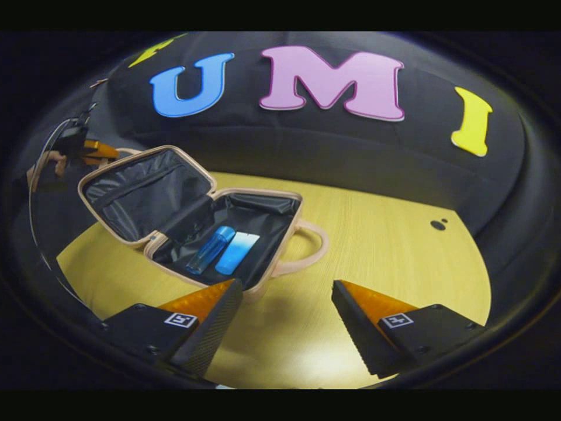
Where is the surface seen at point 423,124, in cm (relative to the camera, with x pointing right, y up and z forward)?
(37.4, 26.0, 33.1)

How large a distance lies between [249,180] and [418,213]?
58.6cm

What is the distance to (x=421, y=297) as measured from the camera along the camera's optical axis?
24.4 cm

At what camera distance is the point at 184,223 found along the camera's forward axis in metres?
0.357

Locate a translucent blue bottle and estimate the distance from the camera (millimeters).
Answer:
(210,249), 343 millimeters

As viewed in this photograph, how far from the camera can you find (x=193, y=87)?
1.276ft

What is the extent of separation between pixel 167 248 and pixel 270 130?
0.429 meters

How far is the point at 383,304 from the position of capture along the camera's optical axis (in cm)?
9.2

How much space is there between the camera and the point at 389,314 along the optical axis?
0.079m

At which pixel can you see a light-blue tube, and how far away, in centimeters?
(236, 252), 33.7 centimeters

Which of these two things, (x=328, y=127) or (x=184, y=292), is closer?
(x=184, y=292)

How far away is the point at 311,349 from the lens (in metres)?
0.195

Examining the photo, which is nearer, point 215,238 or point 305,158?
point 215,238

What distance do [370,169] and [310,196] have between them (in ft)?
0.668

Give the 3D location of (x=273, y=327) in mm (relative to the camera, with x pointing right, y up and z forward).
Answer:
(-12, -201, 230)

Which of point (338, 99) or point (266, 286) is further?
point (338, 99)

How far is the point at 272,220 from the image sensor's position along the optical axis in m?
0.426

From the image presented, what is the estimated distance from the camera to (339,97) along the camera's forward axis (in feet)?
1.192

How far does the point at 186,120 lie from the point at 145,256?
0.481 metres
